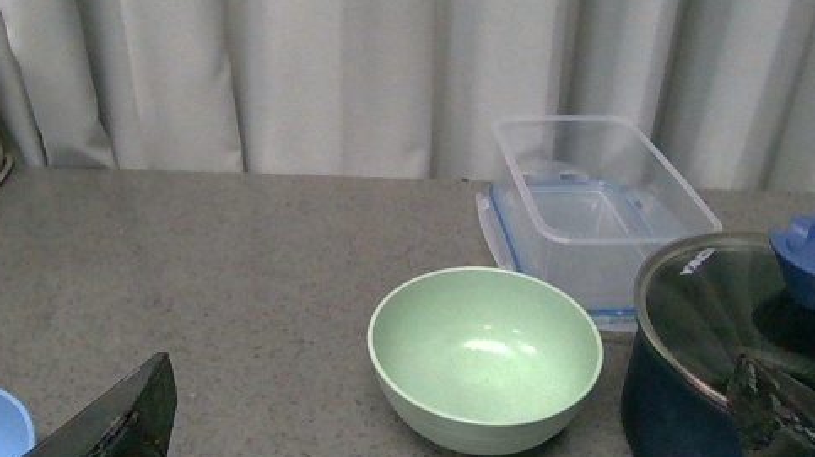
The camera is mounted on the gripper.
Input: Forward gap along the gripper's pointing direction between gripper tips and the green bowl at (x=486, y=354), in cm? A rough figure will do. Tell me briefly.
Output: Estimated 27 centimeters.
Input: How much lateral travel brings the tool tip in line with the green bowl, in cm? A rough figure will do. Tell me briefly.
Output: From here, 6 centimeters to the right.
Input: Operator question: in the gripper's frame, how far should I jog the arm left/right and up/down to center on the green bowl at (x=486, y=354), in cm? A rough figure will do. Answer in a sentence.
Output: It's 6 centimeters to the right and 23 centimeters down in the gripper's frame.
